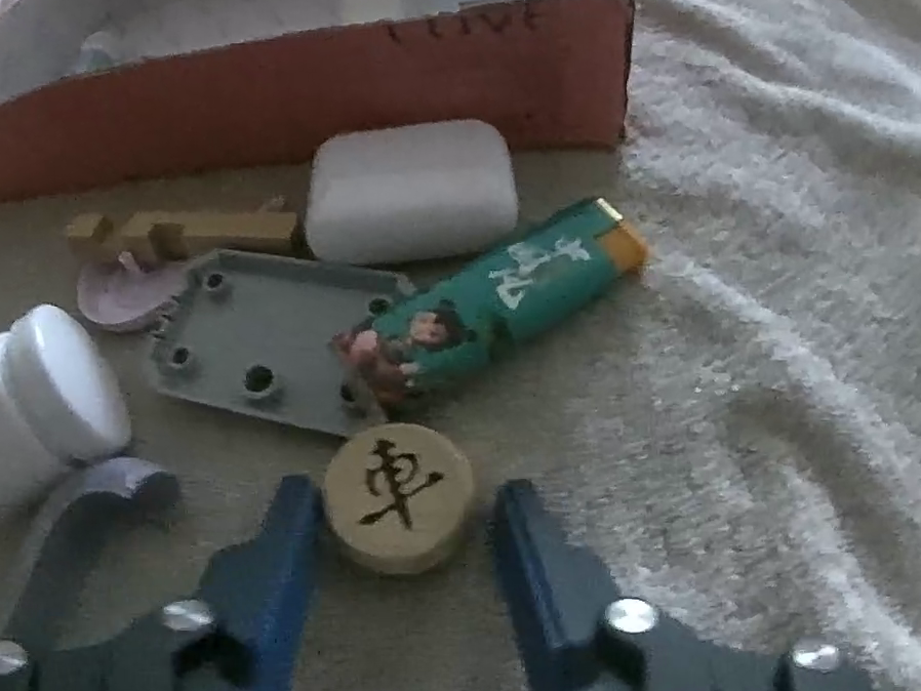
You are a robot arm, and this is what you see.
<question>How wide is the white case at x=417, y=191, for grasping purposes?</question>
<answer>5.3 cm</answer>
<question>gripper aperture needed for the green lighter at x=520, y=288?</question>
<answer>2.1 cm</answer>
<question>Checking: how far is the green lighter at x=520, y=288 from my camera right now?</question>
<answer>14.0 cm</answer>
